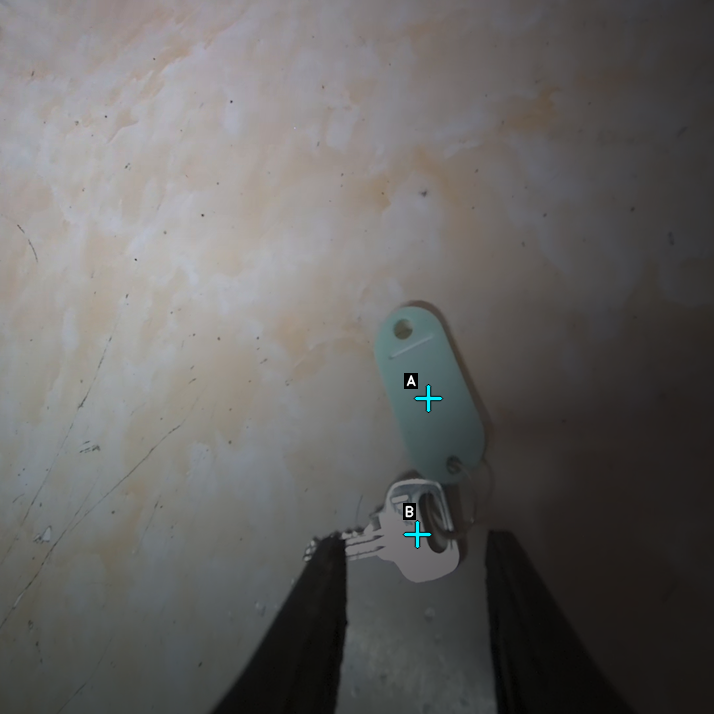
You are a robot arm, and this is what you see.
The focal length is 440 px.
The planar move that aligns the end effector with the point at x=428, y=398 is 0.6 cm to the right and 1.0 cm up.
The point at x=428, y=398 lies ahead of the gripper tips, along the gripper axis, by 4.4 cm.
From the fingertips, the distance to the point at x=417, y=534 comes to 2.6 cm.
